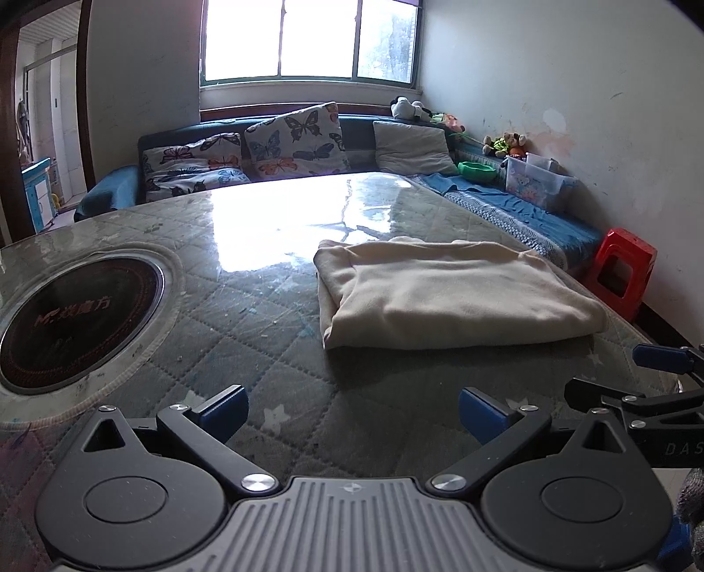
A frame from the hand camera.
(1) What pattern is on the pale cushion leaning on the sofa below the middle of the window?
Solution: Butterflies
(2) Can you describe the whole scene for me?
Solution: A folded cream cloth lies on a table with a shiny, quilted-look covering, next to a dark round panel set into the tabletop. Behind it, a blue sofa with cushions runs under a bright window, with soft toys, a plastic tub and a red stool over to the right. The dark gripper with blue pads shows along the bottom, and part of another similar device is at the right edge.
(3) How far back from the lens is the hob plate at x=75, y=316? [inches]
Solution: 10.0
